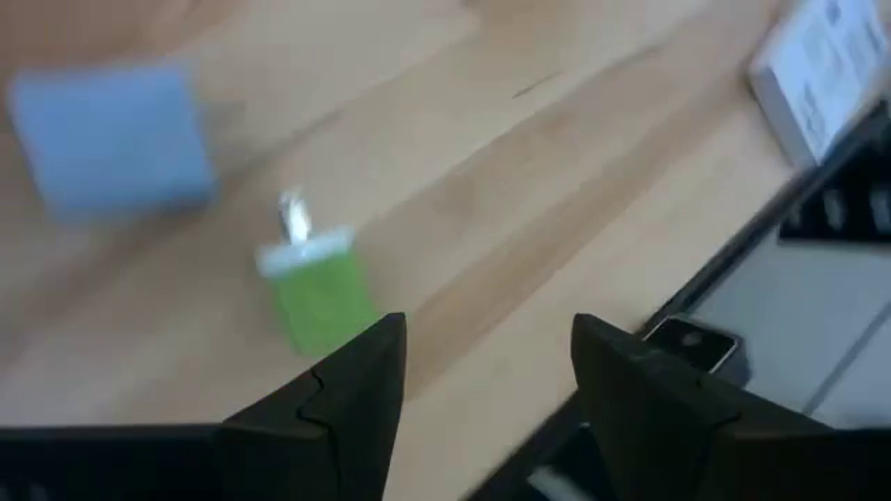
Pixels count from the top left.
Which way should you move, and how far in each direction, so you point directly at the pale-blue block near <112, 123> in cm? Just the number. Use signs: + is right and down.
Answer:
[-11.1, -4.7]
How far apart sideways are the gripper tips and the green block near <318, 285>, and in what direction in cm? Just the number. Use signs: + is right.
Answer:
-5.6
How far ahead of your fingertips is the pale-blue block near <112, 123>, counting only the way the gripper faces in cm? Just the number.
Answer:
4.2
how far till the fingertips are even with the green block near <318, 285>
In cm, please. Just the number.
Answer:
4.6
